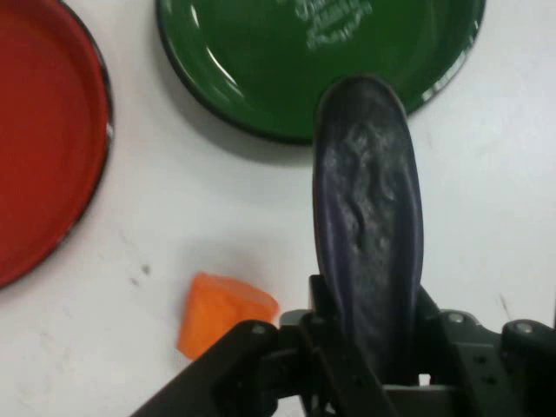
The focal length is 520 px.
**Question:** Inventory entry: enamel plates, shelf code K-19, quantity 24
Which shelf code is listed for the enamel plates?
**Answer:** The enamel plates are listed under shelf code K-19.

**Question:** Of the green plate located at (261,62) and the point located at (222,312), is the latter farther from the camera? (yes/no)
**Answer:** no

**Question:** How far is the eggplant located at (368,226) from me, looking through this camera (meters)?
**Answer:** 0.154

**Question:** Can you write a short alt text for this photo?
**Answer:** A black gripper holds a dark purple, eggplant-like object above a white surface with red and green plates and an orange object.

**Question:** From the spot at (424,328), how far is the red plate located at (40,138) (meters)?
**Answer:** 0.325

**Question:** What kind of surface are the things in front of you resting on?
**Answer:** A white, slightly marked surface

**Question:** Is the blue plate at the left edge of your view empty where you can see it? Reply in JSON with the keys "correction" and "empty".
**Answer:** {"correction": "the plate at the left edge is red, not blue", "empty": true}

